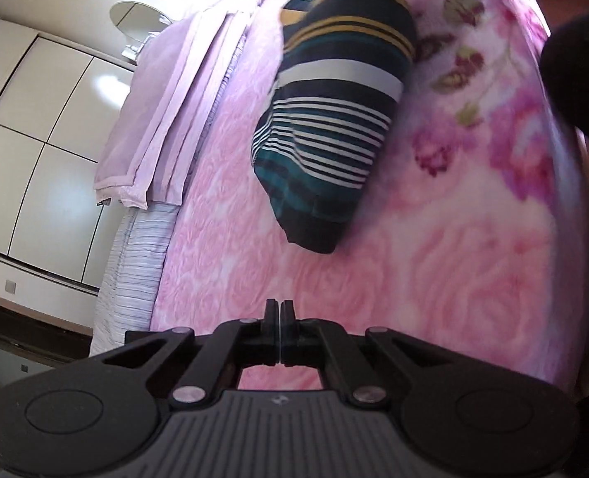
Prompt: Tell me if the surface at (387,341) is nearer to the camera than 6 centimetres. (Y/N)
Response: N

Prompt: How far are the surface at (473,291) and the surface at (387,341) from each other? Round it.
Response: 11 centimetres

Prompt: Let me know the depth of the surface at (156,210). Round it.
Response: 80 centimetres

